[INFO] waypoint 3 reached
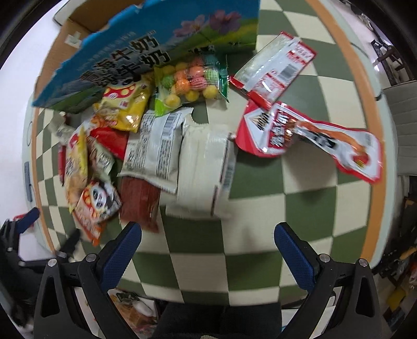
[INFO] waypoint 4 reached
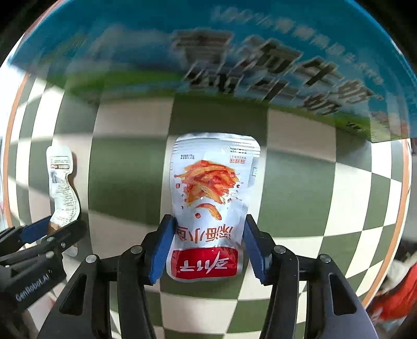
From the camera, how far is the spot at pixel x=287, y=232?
11.5 cm
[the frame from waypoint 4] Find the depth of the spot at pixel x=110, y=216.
11.4 cm
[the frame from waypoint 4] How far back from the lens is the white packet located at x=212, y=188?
9.9 cm
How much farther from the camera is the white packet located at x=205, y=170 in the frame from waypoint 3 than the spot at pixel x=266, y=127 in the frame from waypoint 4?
6.2 cm
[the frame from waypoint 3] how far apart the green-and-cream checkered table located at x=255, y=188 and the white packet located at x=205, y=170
6.2 cm
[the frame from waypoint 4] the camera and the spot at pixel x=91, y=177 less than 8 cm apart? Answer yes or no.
no
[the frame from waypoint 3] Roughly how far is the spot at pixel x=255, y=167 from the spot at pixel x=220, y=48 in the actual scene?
15.3 cm
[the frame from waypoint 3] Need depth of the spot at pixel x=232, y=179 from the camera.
18.5 cm
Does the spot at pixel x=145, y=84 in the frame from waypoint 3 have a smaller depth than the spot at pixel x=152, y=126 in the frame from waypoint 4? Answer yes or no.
no
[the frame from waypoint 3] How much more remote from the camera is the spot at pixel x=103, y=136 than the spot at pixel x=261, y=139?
3.0 cm
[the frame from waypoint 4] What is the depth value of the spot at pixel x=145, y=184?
11.3 cm
